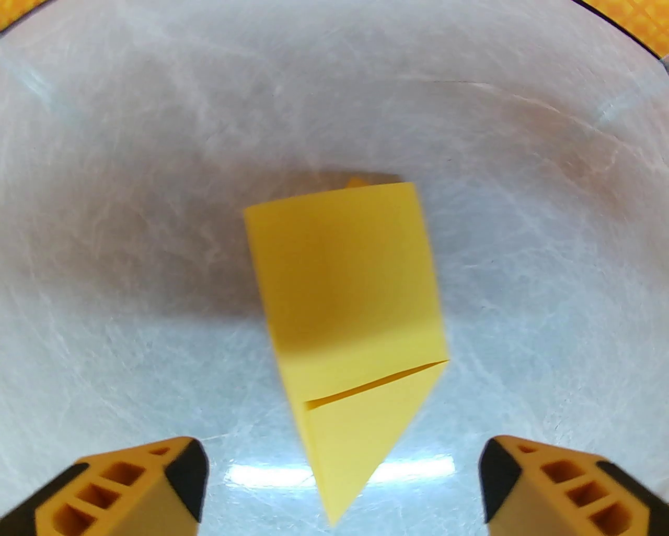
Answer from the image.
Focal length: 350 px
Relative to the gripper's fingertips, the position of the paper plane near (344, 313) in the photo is higher.
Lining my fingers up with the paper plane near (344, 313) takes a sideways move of 1.5 centimetres to the right.
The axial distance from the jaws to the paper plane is 9.4 centimetres.
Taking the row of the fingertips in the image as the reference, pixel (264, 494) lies below it.
